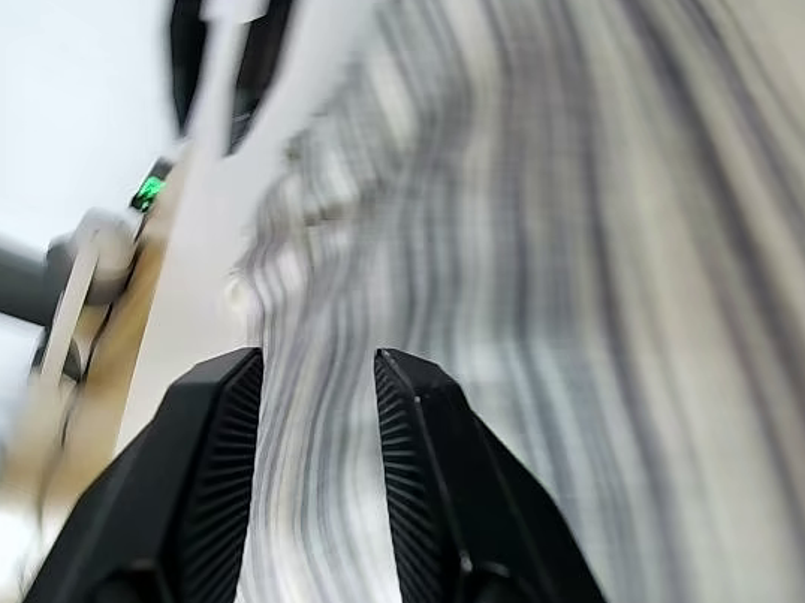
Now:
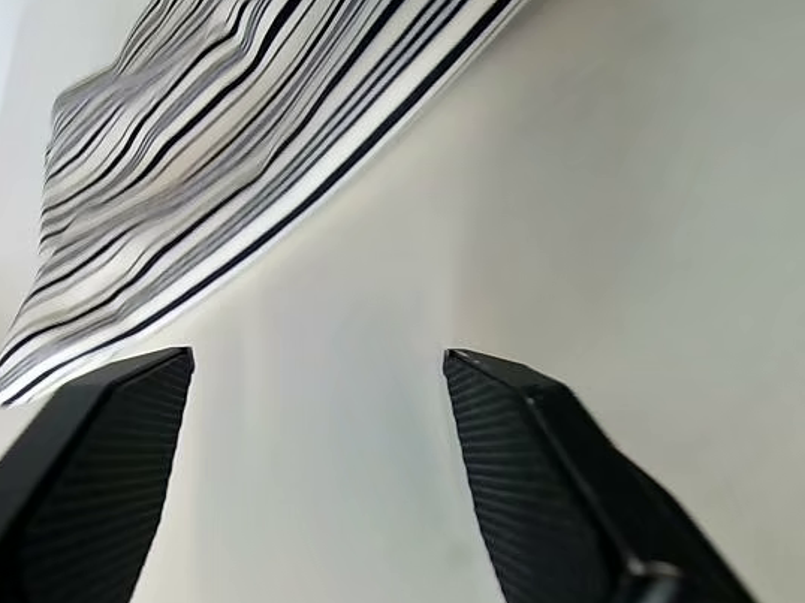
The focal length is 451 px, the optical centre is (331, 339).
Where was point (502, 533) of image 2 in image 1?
on the gripper
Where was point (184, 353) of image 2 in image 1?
on the gripper
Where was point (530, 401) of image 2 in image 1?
on the gripper
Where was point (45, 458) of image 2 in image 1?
on the gripper
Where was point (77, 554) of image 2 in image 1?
on the gripper
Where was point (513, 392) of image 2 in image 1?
on the gripper
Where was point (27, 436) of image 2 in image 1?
on the gripper
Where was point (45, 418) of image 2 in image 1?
on the gripper
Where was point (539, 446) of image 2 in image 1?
on the gripper
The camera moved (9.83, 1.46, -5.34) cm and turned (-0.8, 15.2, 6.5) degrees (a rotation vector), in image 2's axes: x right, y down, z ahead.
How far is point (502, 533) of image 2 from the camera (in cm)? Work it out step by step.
Match in image 1: it moves with the camera, so can't triangulate
Depth by eye: about 7.4 cm
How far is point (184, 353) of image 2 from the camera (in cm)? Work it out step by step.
Match in image 1: it moves with the camera, so can't triangulate
Depth by eye: about 9.8 cm
